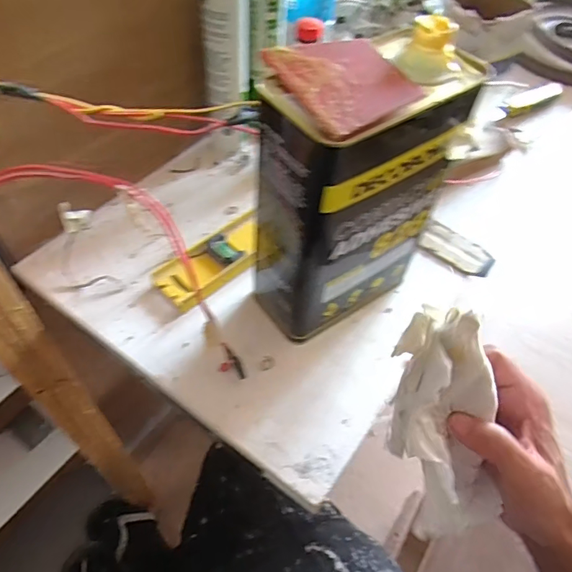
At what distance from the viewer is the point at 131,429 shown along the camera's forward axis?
3.335ft

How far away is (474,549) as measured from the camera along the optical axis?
0.673 m

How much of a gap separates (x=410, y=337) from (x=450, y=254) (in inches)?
11.05

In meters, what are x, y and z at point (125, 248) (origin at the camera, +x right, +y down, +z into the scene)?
(-0.187, -0.043, 0.552)

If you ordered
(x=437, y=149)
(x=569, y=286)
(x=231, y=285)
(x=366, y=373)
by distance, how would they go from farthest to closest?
(x=569, y=286) → (x=231, y=285) → (x=366, y=373) → (x=437, y=149)

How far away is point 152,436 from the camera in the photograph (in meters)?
1.125

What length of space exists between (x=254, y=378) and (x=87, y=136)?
0.987 feet

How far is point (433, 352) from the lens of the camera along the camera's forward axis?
0.974 feet

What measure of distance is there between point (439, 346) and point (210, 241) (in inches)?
12.58

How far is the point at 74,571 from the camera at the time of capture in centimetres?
90.9

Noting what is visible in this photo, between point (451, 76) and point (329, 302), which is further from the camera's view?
point (329, 302)

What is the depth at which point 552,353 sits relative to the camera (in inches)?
52.79

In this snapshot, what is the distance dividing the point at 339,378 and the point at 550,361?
1119mm

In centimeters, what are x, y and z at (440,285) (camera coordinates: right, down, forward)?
(17.5, -0.1, 53.7)

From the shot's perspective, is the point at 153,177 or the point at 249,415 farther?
the point at 153,177

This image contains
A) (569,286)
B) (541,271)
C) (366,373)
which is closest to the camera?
(366,373)

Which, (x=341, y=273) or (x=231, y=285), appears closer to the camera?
(x=341, y=273)

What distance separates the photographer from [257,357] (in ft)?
1.557

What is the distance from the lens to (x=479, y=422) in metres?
0.305

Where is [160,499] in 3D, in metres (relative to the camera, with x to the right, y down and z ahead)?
(-0.292, 0.500, 1.114)

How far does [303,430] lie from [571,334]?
1.332 m

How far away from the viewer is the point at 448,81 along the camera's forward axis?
1.168 feet

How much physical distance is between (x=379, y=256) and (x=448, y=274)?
0.141 metres
